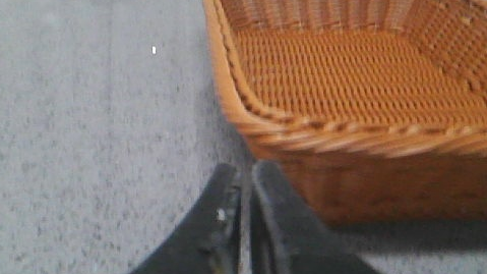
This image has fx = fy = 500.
Query: what's the side-to-side gap from the fingers to the brown basket at [403, 99]
No need to be exact. Use a full sentence.
Result: The side offset from the fingertips to the brown basket at [403, 99] works out to 12 cm to the right.
Query: Tell me whether the jaws would still fall short of the brown basket at [403, 99] once pushed 40 cm along their axis. (Y/N)
Result: N
